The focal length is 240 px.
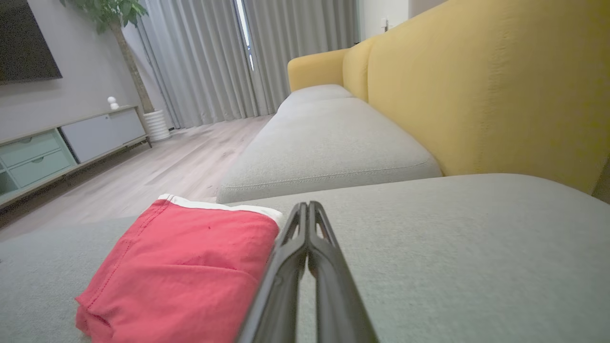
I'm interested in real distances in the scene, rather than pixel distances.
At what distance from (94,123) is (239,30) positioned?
2.079 meters

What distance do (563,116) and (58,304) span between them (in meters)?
0.792

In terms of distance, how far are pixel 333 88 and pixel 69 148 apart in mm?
2193

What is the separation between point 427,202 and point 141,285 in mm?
328

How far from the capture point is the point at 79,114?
2.211m

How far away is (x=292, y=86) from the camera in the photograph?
2.607m

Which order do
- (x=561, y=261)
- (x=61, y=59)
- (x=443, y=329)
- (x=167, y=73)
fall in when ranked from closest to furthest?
(x=443, y=329) → (x=561, y=261) → (x=61, y=59) → (x=167, y=73)

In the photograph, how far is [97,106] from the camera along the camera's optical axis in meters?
2.412

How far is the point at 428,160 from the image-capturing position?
54.3 cm

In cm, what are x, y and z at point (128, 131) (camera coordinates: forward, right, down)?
(237.9, -182.1, -60.8)

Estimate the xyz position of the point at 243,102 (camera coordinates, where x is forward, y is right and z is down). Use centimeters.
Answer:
(344.1, -90.4, -130.0)

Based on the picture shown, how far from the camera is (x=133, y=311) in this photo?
174 millimetres

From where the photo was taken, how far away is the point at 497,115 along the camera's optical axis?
0.425 metres

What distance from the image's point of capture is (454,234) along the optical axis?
0.249m

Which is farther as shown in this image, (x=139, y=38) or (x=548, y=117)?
(x=139, y=38)

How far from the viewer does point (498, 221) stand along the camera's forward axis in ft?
0.852

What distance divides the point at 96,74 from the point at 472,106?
133.46 inches

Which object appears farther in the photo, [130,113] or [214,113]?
[214,113]

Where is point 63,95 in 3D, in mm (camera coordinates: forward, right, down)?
(2068, -2243, -883)

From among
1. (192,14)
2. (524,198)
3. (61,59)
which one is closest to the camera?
(524,198)

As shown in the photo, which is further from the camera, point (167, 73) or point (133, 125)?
point (167, 73)

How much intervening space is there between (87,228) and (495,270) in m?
0.591

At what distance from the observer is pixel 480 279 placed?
0.195 metres
